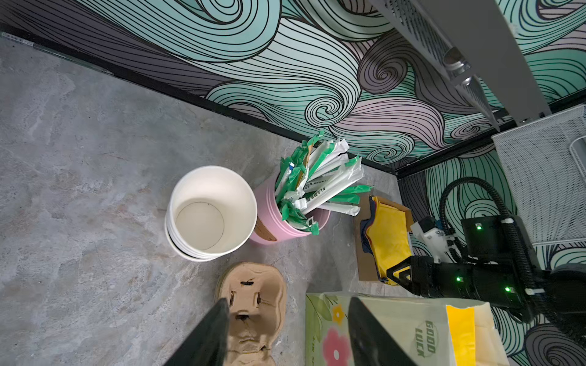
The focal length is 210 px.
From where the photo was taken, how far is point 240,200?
25.2 centimetres

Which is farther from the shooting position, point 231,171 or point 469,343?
point 469,343

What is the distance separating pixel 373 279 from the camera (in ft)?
1.653

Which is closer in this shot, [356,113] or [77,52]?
[77,52]

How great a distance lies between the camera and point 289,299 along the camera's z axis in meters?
0.406

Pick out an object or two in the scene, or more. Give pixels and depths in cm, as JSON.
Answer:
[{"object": "top cup", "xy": [211, 212], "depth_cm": 28.9}]

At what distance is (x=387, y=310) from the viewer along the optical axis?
0.892 feet

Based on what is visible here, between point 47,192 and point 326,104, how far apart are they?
51.6 centimetres

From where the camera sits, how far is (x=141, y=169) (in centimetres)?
33.6

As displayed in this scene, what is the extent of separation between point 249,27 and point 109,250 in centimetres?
38.4

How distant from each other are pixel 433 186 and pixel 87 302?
0.923m

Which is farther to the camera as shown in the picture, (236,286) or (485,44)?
(236,286)

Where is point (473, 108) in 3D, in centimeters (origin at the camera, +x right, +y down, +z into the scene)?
(48.4, -19.6, 53.7)

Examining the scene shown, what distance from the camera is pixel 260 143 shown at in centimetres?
48.2

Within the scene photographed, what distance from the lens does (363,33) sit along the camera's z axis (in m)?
0.360

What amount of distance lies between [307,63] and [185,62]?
0.767ft

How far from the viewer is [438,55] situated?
254 millimetres

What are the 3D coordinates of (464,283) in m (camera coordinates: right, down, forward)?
(0.286, 0.145, 0.332)
